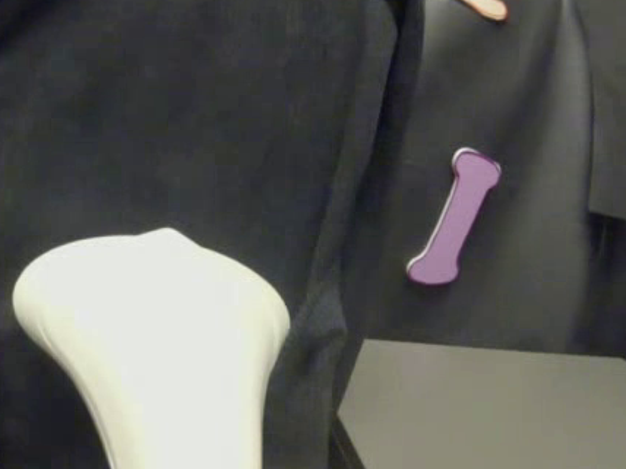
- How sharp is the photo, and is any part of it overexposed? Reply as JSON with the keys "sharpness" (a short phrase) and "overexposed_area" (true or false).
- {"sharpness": "slightly soft", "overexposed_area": true}
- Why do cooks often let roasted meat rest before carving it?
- Resting helps the meat keep more of its juices when it is cut.
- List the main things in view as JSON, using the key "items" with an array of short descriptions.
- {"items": ["black cloth or dark sheet material", "purple bar with wider rounded ends", "large smooth white object", "tip of a small orange-edged object", "plain grey surface"]}
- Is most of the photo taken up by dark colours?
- Yes, dark colours fill most of the photo.
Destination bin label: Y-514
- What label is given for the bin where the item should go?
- Y-514
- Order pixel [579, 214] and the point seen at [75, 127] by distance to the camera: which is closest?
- the point seen at [75, 127]
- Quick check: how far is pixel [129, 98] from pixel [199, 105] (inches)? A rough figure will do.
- about 1in
